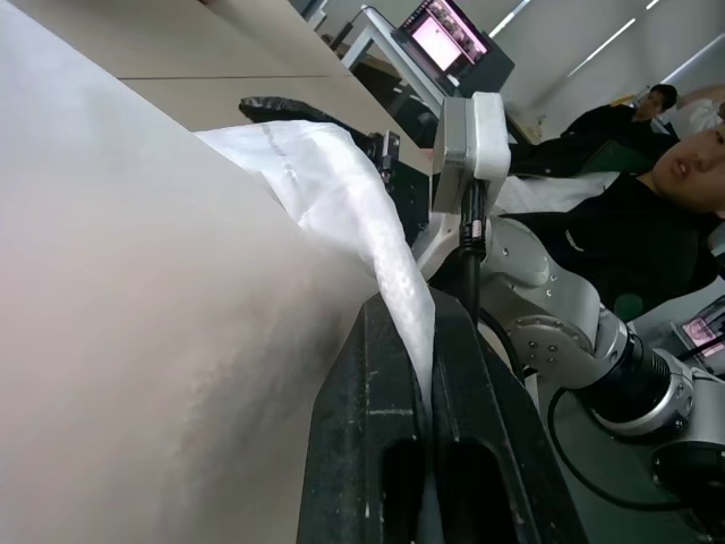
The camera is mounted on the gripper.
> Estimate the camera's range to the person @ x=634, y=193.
Estimated at 0.947 m.
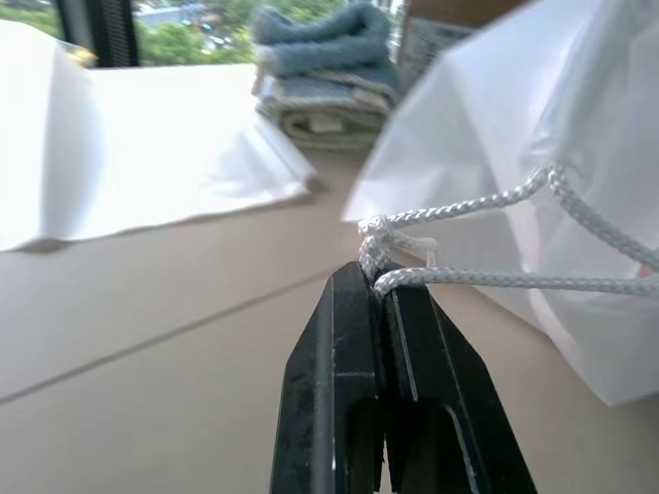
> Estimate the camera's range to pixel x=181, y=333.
Estimated at 0.218 m.
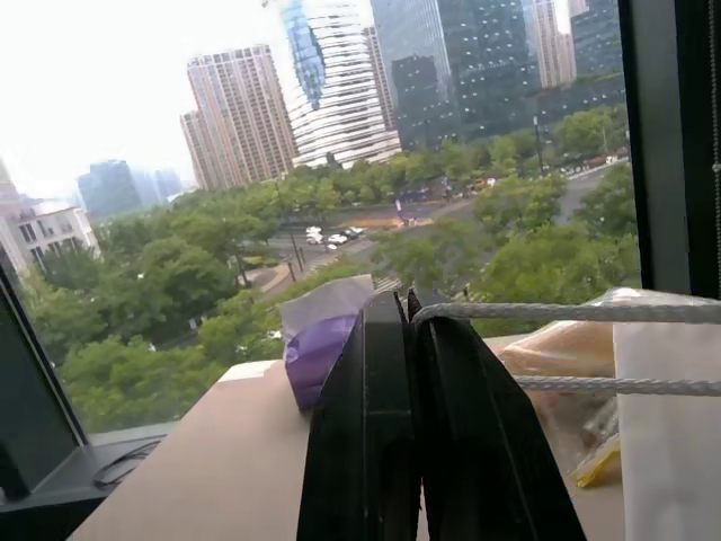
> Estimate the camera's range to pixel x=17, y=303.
Estimated at 0.954 m.
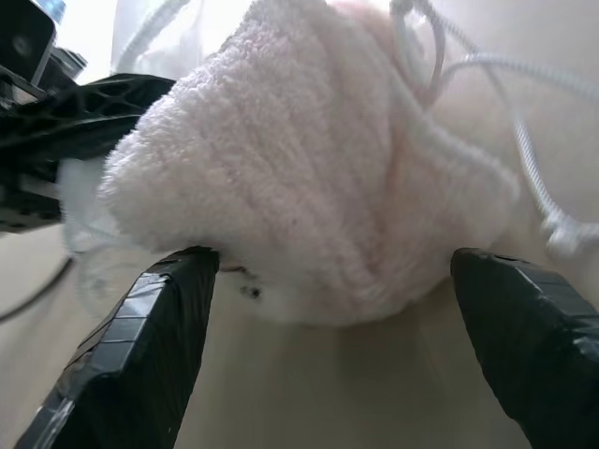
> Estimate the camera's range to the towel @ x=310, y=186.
Estimated at 0.085 m.
